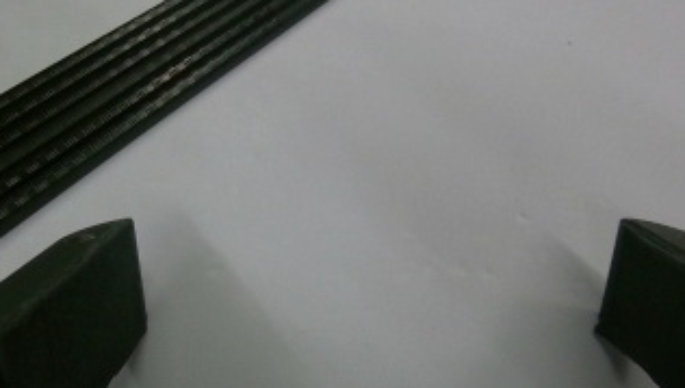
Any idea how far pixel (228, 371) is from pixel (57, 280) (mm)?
42 mm
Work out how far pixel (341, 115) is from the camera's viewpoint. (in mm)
118 mm
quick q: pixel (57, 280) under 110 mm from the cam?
Yes
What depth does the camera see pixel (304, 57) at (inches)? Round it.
5 in
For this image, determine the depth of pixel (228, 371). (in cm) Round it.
9 cm
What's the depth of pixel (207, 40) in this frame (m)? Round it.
0.12 m
